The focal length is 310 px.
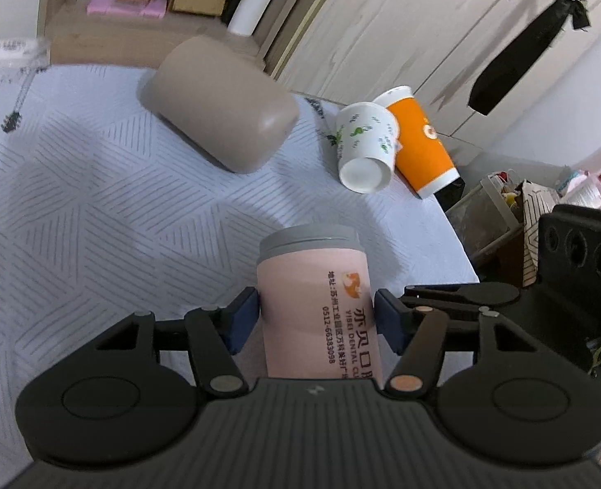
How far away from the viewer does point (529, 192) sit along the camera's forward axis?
564mm

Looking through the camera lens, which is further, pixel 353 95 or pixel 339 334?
pixel 353 95

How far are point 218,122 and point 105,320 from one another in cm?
15.0

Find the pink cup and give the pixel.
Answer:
[315, 298]

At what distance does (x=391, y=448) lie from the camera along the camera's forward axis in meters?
0.04

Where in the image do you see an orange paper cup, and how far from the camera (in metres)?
[424, 142], 0.336 metres

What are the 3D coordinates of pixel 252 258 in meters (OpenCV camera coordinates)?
(-0.034, 0.010, 0.214)

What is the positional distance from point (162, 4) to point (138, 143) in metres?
0.52

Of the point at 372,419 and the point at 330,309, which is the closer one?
the point at 372,419

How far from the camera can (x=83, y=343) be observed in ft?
0.43

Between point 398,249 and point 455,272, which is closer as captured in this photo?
point 398,249

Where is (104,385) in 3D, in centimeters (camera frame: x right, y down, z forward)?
(-4.3, 3.2, 5.3)

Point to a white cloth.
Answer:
[84,199]

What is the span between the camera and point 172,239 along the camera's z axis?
0.19m

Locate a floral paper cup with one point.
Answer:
[366,148]

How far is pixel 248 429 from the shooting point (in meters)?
0.05

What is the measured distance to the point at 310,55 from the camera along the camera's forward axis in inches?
20.91

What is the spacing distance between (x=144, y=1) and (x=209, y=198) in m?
0.55

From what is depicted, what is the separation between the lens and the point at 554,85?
2.743 feet

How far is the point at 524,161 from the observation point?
105.1 cm

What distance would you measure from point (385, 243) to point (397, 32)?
51.1 cm

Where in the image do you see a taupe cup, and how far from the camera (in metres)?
[220,105], 0.194 metres
